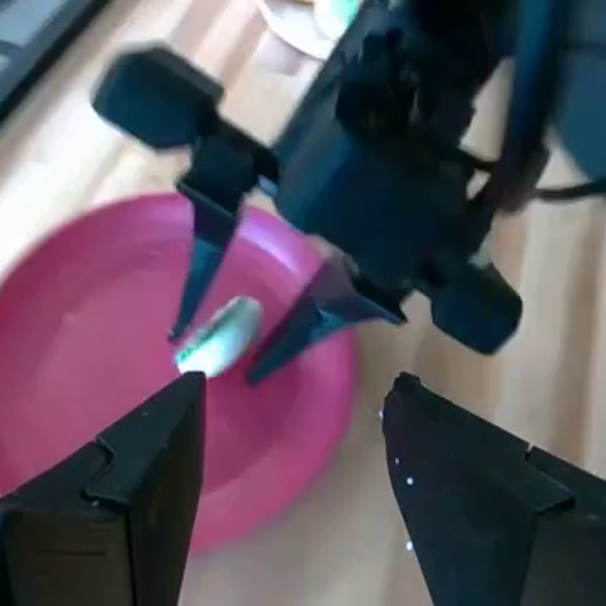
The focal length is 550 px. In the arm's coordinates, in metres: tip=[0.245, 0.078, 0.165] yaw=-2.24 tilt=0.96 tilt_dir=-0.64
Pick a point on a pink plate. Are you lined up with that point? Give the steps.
Pink plate: pixel (69, 356)
Going straight down, the gripper lands at: (296, 561)
Offset right in the picture ≈ -0.119 m
Offset up in the picture ≈ 0.104 m
Picture right, in the arm's axes = (cos(yaw), sin(yaw)) = (cos(-2.24), sin(-2.24)) = (-0.620, -0.784)
Picture up, in the arm's axes = (-sin(yaw), cos(yaw)) = (0.784, -0.620)
Move = offset right × picture right + offset up × picture up = -0.119 × (-0.620, -0.784) + 0.104 × (0.784, -0.620) = (0.155, 0.029) m
Target = tip + move = (0.245, 0.078) + (0.155, 0.029) = (0.400, 0.107) m
Distance to move = √(0.155² + 0.029²) = 0.158 m
Lined up (within 0.02 m)? 0.158 ≥ 0.02, so no
